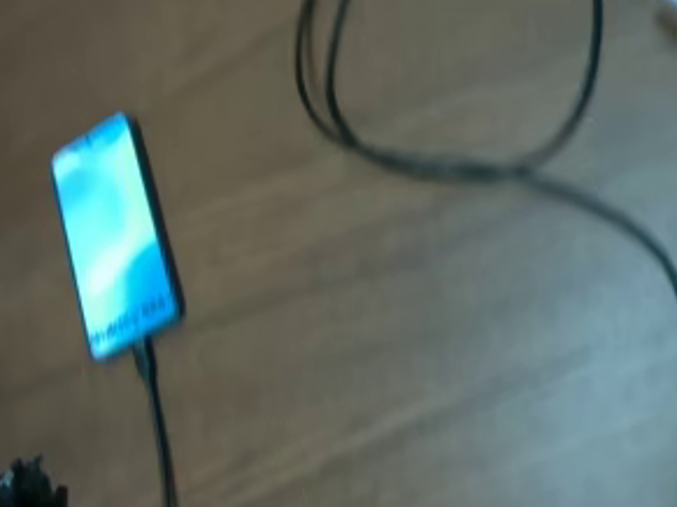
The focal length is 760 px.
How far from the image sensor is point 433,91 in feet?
1.46

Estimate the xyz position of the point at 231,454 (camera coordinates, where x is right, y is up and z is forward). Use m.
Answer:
(-0.061, -0.119, 0.464)

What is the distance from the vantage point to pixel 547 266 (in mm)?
393

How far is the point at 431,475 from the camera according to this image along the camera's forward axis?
1.318ft

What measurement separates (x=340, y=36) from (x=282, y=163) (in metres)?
0.09

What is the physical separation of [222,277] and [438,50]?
0.644 ft

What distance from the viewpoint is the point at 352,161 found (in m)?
0.46

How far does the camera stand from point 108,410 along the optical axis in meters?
0.52

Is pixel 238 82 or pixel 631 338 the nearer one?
pixel 631 338

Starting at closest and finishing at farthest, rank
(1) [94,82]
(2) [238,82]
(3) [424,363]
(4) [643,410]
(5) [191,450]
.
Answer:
(4) [643,410], (3) [424,363], (5) [191,450], (2) [238,82], (1) [94,82]

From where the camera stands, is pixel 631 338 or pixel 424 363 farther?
pixel 424 363

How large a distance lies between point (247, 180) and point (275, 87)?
6.4 centimetres

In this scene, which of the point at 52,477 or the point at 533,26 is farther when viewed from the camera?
the point at 52,477

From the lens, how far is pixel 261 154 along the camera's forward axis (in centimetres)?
49.7

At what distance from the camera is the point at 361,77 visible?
1.550ft

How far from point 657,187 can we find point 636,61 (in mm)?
72

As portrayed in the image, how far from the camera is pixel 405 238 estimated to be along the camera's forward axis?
0.44m

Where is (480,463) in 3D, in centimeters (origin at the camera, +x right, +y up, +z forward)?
(7.5, -11.0, 39.0)

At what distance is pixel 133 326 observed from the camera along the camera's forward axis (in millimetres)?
508

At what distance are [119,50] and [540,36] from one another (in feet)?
1.05

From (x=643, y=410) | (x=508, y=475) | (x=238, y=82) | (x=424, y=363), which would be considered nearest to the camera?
(x=643, y=410)

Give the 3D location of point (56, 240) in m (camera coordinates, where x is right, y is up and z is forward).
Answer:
(-0.197, 0.010, 0.568)

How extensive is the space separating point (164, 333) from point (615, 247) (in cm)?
28.9
